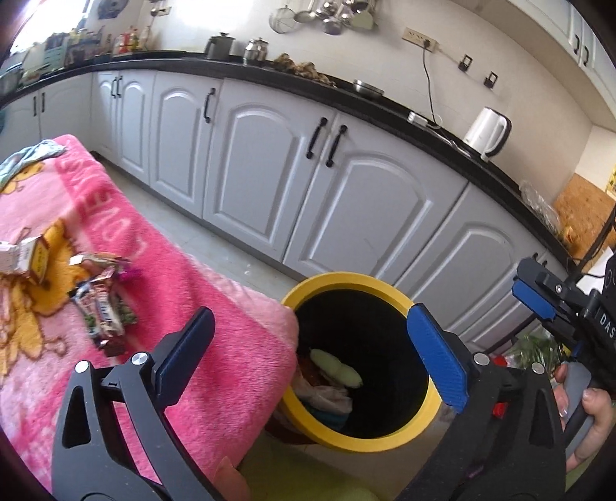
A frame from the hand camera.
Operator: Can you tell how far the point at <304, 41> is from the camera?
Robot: 86.4cm
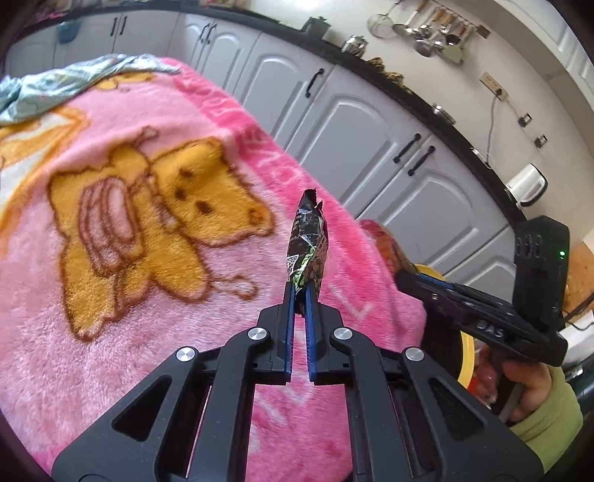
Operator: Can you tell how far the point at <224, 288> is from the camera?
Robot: 15.7cm
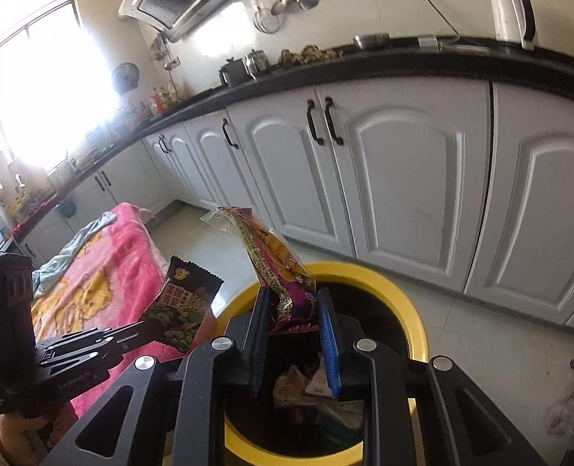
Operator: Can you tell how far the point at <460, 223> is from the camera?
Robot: 49.8cm
